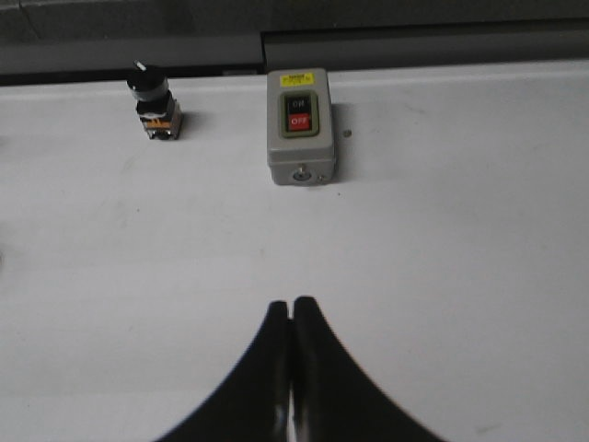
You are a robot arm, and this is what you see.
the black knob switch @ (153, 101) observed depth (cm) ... 41.4
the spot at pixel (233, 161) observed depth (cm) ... 43.2
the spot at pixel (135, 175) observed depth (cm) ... 43.0
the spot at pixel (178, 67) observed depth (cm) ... 50.1
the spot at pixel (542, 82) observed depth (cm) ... 46.5
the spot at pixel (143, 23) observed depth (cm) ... 43.8
